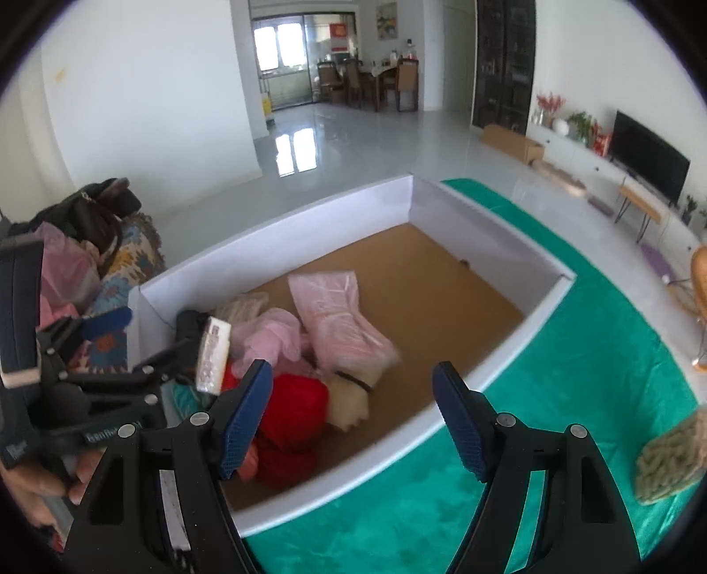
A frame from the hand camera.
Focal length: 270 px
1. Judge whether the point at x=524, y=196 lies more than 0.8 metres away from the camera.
Yep
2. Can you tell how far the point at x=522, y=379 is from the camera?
0.28 metres
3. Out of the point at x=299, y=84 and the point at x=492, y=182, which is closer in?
The point at x=492, y=182
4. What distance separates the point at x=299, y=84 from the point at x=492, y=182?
3.78 metres
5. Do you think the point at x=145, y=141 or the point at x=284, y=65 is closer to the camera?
The point at x=145, y=141
